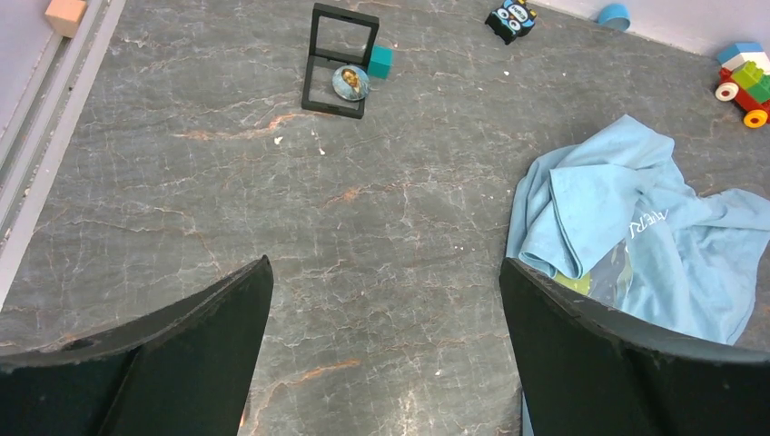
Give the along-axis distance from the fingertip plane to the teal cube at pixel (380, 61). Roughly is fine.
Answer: Only counting the approach direction, the teal cube at pixel (380, 61) is forward of the fingertip plane by 0.35 m.
